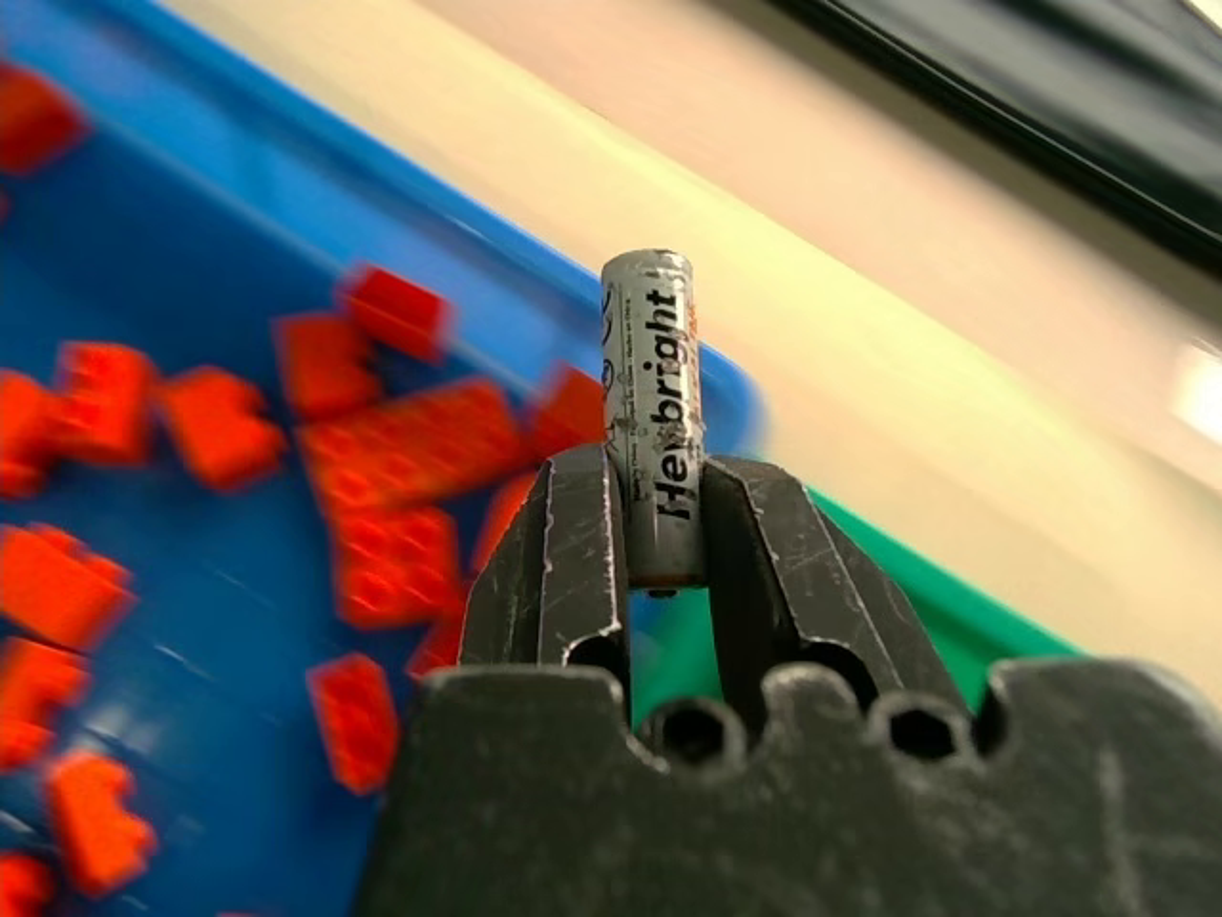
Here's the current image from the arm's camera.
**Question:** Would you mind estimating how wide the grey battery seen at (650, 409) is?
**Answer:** 1.4 centimeters

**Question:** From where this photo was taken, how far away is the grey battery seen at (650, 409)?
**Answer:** 11.2 centimeters

